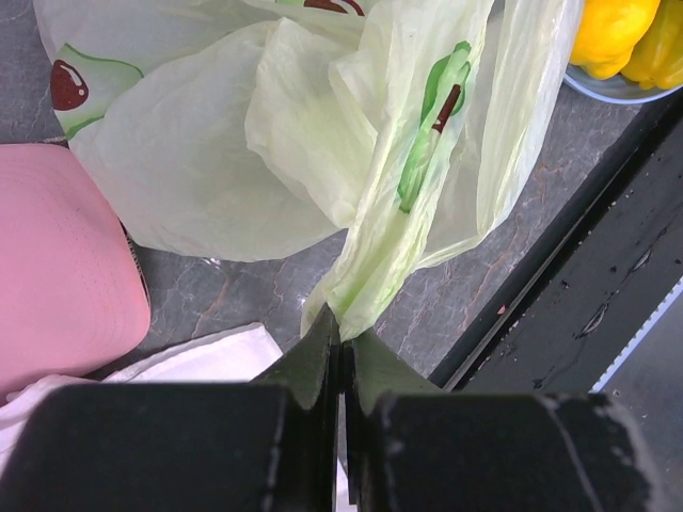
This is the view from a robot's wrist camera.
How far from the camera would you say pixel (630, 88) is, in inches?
12.4in

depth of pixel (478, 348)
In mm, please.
371mm

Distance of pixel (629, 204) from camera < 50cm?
yes

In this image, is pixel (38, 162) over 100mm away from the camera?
yes

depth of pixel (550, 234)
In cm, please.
36.0cm

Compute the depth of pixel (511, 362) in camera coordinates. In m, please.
0.370m

